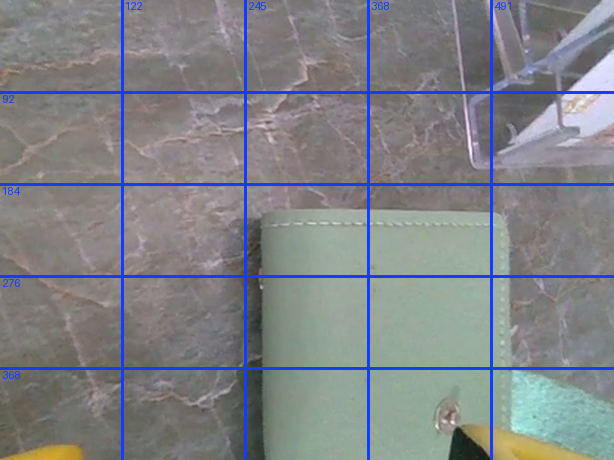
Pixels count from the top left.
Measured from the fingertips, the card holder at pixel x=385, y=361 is 53 mm away.
